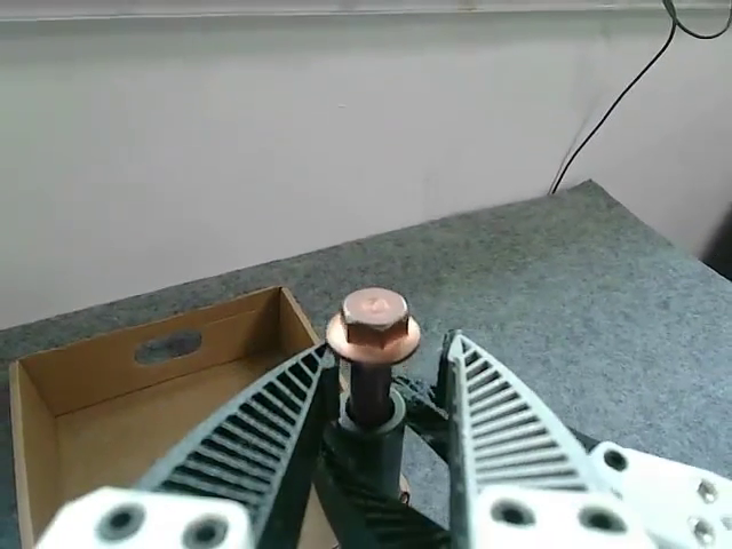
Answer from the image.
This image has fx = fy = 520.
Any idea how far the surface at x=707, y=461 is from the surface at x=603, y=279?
The Euclidean distance from the surface at x=707, y=461 to the surface at x=603, y=279 measures 210 mm.
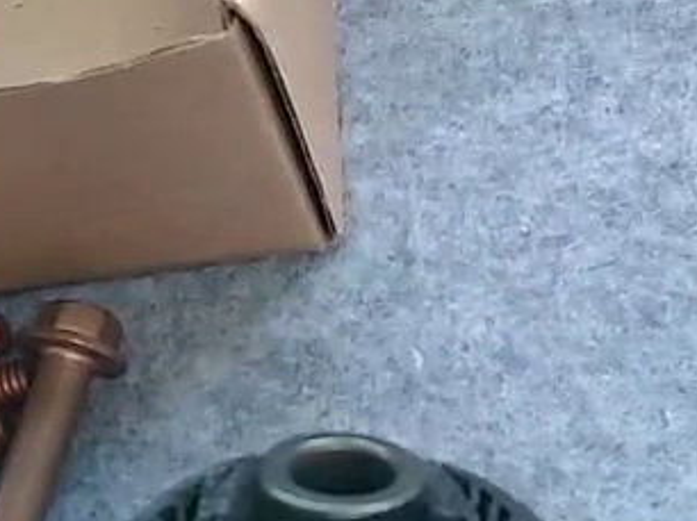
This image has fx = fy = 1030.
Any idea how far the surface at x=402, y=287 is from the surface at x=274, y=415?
The Euclidean distance from the surface at x=402, y=287 to the surface at x=274, y=415 measures 34 mm.
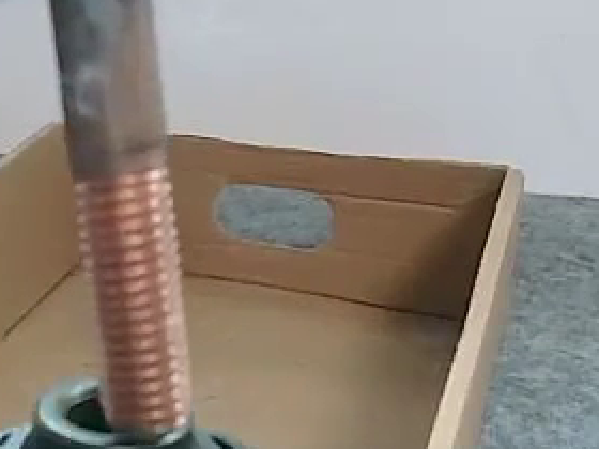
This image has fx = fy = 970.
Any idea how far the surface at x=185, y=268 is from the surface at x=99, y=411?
The Euclidean distance from the surface at x=185, y=268 to the surface at x=99, y=411 measures 288 mm.
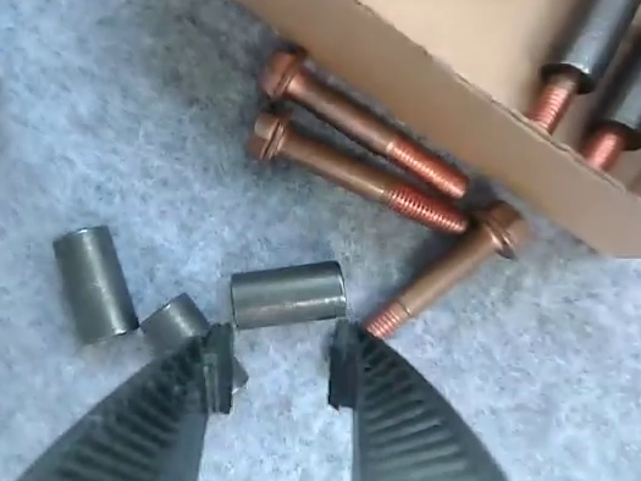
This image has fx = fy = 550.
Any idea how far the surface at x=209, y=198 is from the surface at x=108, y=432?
The Euclidean distance from the surface at x=209, y=198 to the surface at x=108, y=432 measures 93 mm.
